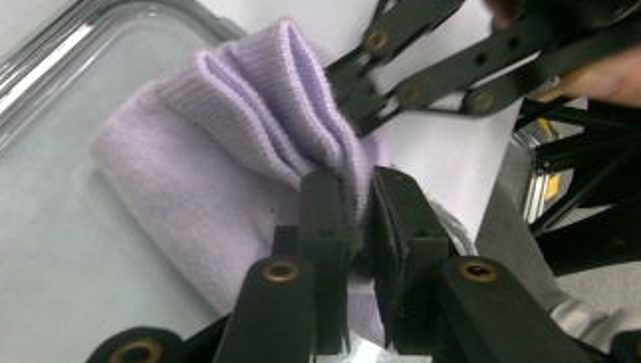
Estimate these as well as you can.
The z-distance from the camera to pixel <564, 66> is twelve centimetres.
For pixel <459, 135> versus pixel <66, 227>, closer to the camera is pixel <66, 227>.
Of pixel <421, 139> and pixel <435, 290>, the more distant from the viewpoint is pixel <421, 139>.
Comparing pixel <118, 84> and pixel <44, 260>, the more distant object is pixel <118, 84>.
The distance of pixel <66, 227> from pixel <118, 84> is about five centimetres.
